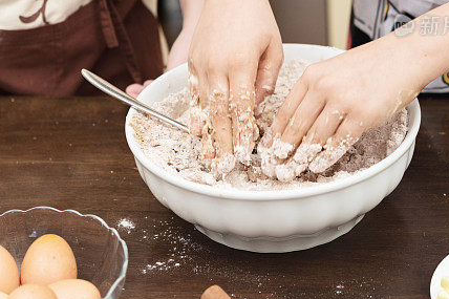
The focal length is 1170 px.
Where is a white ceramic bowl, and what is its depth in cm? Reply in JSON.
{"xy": [276, 206], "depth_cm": 107.2}
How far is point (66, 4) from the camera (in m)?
1.600
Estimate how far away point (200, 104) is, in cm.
121.1
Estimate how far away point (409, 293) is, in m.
1.091
